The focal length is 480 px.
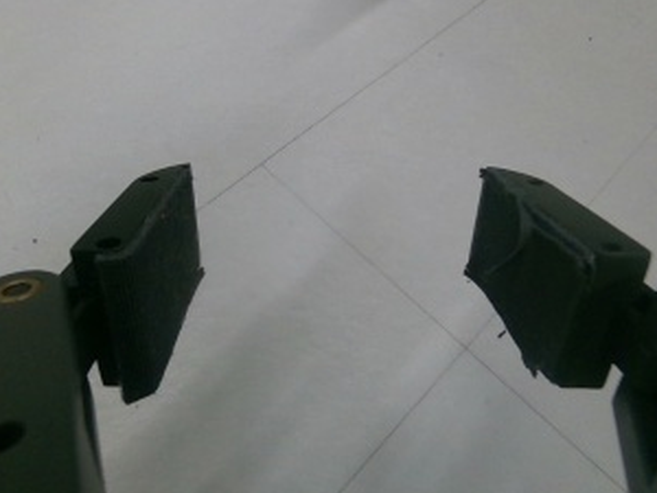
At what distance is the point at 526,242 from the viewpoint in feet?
0.305

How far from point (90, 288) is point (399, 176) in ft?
0.393

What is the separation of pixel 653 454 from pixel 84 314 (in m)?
0.088

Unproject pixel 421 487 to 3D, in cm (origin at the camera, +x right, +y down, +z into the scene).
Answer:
(2.5, 6.4, 12.8)

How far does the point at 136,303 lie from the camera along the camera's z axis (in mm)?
78

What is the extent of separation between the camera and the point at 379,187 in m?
0.171

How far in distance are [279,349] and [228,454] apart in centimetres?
3.2

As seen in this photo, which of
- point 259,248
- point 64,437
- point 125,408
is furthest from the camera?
point 259,248

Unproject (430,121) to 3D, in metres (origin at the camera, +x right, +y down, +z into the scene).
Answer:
(0.039, -0.048, 0.185)

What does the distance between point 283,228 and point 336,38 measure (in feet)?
0.315

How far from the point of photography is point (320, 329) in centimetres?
14.6

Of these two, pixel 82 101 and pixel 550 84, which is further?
pixel 550 84

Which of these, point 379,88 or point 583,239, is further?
point 379,88

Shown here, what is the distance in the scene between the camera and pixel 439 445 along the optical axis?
133 millimetres

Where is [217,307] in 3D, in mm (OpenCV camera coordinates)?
(-34, 19, 146)

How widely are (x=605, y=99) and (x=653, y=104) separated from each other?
0.065 ft

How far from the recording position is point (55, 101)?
177 mm

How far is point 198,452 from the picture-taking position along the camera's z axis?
127 mm

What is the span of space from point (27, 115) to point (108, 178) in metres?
0.045

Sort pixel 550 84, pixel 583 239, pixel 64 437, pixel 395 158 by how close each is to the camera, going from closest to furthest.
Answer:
pixel 64 437 → pixel 583 239 → pixel 395 158 → pixel 550 84

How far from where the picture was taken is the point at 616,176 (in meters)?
0.180

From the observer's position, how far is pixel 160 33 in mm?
197
